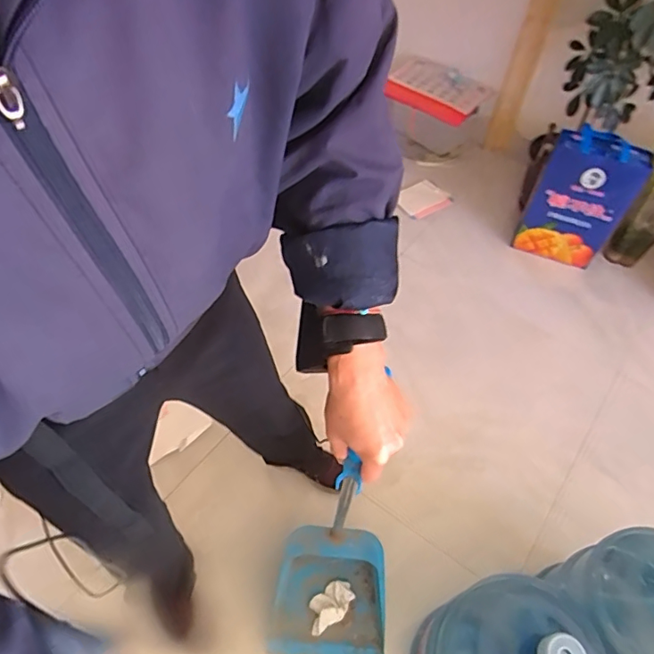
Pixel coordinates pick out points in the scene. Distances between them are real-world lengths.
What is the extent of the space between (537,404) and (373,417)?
1086 mm

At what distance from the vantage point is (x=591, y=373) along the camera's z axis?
141.4cm

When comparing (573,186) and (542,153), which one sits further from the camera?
(542,153)

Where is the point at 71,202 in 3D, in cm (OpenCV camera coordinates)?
(-10.6, -5.1, 21.8)

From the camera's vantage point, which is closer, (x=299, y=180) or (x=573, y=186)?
(x=299, y=180)

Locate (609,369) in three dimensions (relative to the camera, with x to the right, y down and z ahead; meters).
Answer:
(0.822, 0.127, 1.416)

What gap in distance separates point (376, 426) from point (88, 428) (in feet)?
0.986

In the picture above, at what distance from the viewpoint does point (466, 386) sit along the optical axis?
1413 millimetres

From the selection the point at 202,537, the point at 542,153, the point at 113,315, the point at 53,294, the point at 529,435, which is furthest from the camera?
the point at 542,153

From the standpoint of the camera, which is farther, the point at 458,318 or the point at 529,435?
the point at 458,318

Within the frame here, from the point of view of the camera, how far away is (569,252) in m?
1.638

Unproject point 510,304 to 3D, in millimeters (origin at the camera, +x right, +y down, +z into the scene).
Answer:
(582, -66, 1570)

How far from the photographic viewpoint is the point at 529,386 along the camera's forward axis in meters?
1.397

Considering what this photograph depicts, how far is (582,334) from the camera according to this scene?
148.5 centimetres

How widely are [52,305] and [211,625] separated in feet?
3.632

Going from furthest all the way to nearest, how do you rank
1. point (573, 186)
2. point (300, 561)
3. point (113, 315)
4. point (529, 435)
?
point (573, 186) > point (529, 435) > point (300, 561) > point (113, 315)

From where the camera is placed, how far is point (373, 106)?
0.372m

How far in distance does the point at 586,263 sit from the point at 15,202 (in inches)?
68.39

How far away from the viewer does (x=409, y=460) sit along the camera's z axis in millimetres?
1369

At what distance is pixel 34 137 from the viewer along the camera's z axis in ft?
0.644

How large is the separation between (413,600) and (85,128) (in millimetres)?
1151

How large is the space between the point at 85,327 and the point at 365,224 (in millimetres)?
227

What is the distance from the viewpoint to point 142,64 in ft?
0.660
